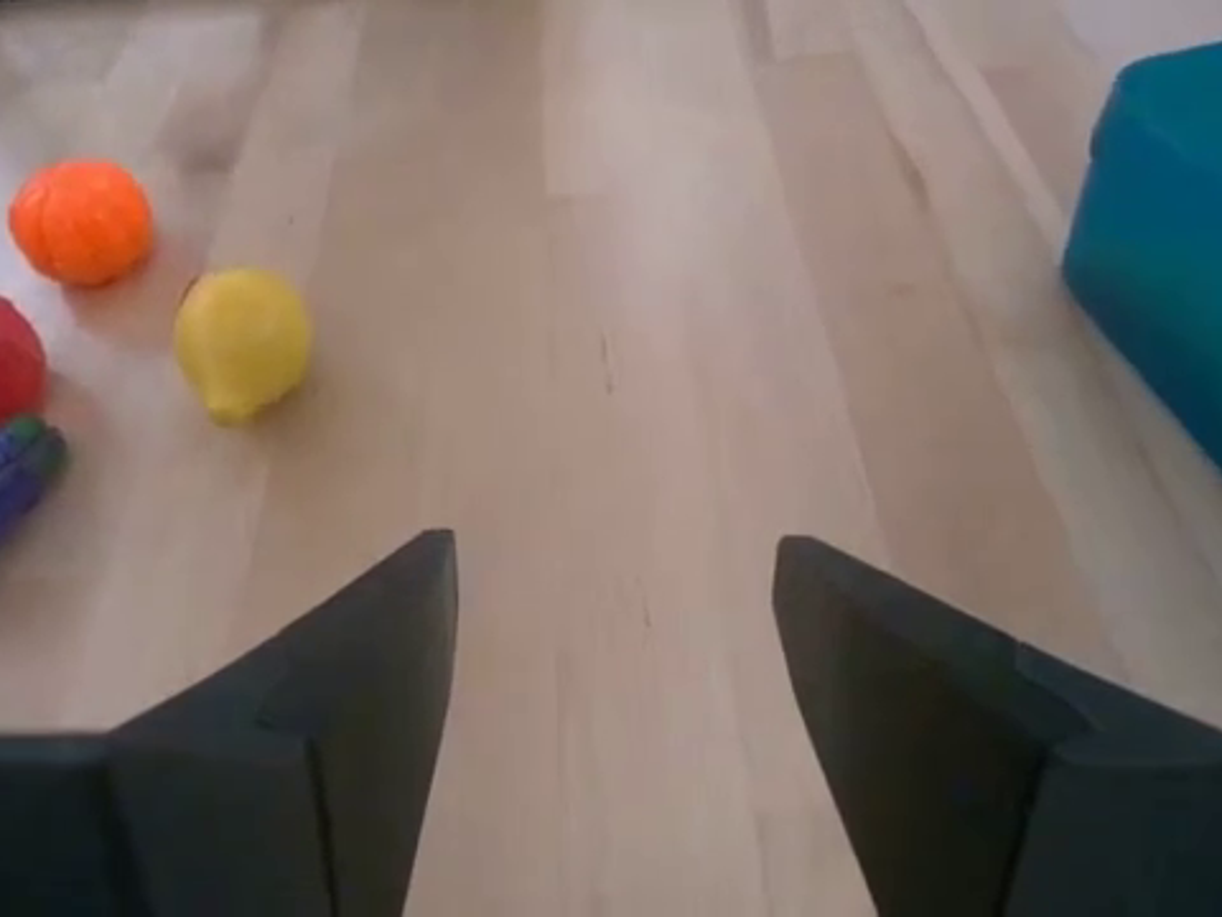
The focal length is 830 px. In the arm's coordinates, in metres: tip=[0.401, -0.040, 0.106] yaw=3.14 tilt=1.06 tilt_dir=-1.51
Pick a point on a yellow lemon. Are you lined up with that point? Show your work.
Yellow lemon: pixel (243, 332)
Going straight down, the gripper lands at: (637, 838)
Error right in the image ≈ -0.113 m
Error up in the image ≈ 0.143 m
Image right, in the arm's axes = (cos(yaw), sin(yaw)) = (cos(3.14), sin(3.14)) = (-1.000, 0.002)
Image up, in the arm's axes = (-sin(yaw), cos(yaw)) = (-0.002, -1.000)
Move = error right × image right + error up × image up = -0.113 × (-1.000, 0.002) + 0.143 × (-0.002, -1.000) = (0.113, -0.143) m
Target = tip + move = (0.401, -0.040) + (0.113, -0.143) = (0.514, -0.183) m
Length of the move = √(0.113² + (-0.143)²) = 0.182 m
Lined up (within 0.02 m)? 0.182 ≥ 0.02, so no
